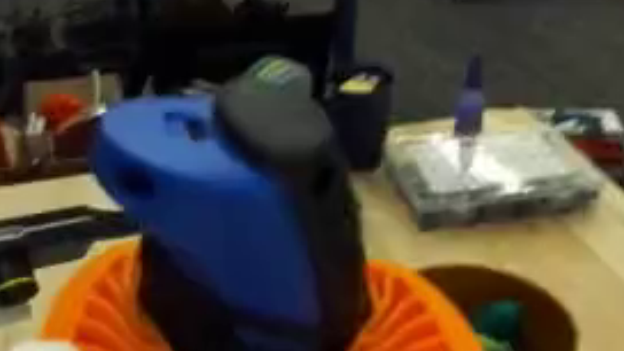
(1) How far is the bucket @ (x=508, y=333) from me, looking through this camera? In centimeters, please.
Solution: 60.4 cm.
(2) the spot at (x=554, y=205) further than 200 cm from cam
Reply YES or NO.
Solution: NO.
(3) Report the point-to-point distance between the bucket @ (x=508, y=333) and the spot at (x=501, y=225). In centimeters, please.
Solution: 27.2 cm.
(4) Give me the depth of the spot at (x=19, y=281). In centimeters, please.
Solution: 32.6 cm.
